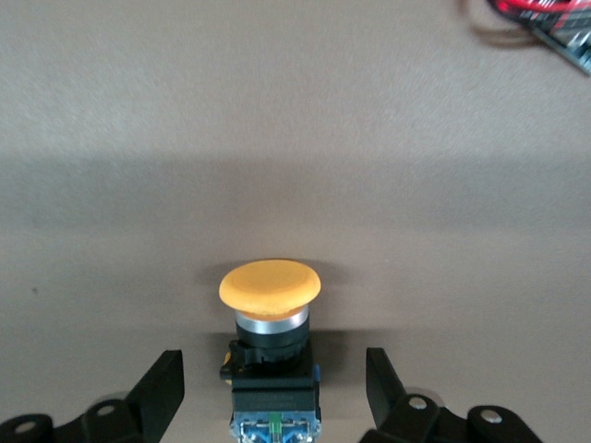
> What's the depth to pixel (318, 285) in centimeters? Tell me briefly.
Close to 14.1 cm.
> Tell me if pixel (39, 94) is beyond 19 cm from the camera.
no
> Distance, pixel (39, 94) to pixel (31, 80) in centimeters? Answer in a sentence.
The distance is about 0.6 cm.
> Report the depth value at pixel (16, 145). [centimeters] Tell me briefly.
Close to 14.5 cm.
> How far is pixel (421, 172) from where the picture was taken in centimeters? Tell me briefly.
About 14.8 cm from the camera.
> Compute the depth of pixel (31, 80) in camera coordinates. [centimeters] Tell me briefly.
14.0 cm from the camera.
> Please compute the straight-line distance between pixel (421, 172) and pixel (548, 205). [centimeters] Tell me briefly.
Just about 5.7 cm.
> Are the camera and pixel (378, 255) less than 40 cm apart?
yes
